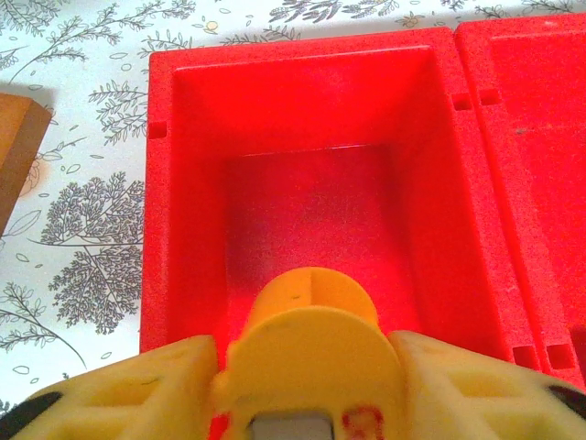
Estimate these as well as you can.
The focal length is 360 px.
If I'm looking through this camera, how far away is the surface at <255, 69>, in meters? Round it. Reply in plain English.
The depth of the surface at <255, 69> is 0.14 meters.
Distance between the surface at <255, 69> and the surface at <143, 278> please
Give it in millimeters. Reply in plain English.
The 3D distance between the surface at <255, 69> and the surface at <143, 278> comes to 89 millimeters.
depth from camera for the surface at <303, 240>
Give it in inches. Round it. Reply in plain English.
The distance from the camera to the surface at <303, 240> is 8 inches.
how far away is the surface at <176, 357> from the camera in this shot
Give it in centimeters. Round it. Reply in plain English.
The surface at <176, 357> sits 8 centimeters from the camera.
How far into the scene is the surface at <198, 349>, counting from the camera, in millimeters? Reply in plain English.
From the viewpoint of this photo, the surface at <198, 349> is 81 millimeters away.
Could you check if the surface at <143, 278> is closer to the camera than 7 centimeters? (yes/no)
No.
